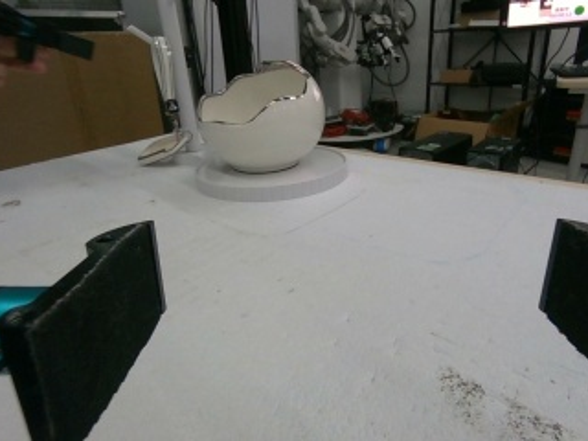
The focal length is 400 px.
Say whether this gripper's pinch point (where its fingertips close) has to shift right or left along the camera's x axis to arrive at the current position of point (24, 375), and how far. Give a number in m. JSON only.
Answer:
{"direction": "left", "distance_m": 0.051}

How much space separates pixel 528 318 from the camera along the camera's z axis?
19.7 centimetres

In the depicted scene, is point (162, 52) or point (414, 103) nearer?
point (162, 52)

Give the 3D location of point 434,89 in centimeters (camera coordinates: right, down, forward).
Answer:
(111.8, -104.4, 312.4)

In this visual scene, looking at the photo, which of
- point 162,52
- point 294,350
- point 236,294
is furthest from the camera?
point 162,52

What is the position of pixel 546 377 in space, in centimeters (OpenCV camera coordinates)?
(10.6, 6.6, 16.3)

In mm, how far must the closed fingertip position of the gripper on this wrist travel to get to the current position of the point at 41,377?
75

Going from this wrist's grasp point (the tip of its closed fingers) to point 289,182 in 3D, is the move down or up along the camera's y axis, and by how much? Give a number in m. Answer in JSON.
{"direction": "up", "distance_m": 0.042}

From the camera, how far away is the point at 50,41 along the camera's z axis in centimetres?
41.7

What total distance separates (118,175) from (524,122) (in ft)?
8.666

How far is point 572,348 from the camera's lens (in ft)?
0.579

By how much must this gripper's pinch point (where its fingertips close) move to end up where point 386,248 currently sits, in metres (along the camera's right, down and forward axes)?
(0.052, 0.013, 0.164)

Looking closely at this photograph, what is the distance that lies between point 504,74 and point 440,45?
683mm

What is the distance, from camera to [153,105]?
1.526 metres

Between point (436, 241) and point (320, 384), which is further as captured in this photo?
point (436, 241)

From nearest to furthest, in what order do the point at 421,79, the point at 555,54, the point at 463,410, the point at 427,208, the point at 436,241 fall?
the point at 463,410
the point at 436,241
the point at 427,208
the point at 555,54
the point at 421,79

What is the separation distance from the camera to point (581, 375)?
0.531 feet

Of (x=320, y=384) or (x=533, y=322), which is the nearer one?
(x=320, y=384)

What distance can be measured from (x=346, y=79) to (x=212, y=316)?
299.6 cm

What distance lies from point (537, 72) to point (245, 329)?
3.071 meters

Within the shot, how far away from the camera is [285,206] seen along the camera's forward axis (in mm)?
363

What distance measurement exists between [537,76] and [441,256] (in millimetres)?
2914

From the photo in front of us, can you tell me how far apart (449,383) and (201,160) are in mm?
404

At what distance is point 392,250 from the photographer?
272 mm

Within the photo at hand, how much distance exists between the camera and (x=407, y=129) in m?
3.095

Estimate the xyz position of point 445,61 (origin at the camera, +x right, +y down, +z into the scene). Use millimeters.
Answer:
(1169, -1226, 3022)

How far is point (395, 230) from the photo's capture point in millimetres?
302
